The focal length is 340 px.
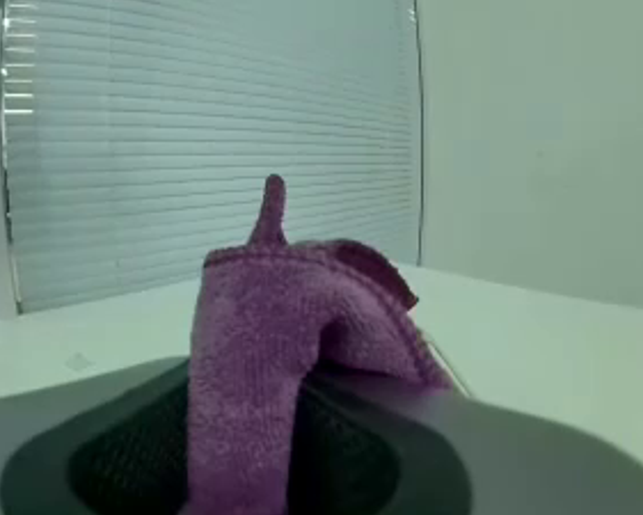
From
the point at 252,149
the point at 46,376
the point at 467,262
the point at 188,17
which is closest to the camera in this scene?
the point at 46,376

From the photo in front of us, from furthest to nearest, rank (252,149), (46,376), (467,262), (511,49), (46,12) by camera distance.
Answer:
(467,262) > (511,49) > (252,149) > (46,12) > (46,376)

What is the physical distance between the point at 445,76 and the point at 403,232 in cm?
51.8

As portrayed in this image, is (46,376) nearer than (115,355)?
Yes

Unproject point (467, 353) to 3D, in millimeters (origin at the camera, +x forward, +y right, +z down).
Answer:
(378, 157, 105)

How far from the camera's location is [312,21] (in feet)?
2.19

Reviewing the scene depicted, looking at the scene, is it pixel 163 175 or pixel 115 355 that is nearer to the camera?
pixel 115 355

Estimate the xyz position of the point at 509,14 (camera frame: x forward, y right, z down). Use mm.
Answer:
(862, 610, -684)

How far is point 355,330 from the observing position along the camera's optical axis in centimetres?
8.7

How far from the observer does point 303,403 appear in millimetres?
80

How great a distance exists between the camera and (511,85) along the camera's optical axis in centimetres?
92.9

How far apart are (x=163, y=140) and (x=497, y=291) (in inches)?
23.07

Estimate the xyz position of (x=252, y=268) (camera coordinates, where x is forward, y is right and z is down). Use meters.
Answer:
(0.081, -0.016, 0.003)

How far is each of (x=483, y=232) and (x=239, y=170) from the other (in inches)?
32.40

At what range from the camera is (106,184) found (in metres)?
0.44

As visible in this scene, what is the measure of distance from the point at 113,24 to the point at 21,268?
1.294ft

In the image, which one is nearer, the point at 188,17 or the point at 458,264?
the point at 188,17

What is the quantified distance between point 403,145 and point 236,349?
3.535 ft

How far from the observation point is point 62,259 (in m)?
0.42

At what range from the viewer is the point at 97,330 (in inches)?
14.41

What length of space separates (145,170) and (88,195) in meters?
0.10

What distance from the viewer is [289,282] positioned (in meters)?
0.08

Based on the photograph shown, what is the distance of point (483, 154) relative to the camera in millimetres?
1030
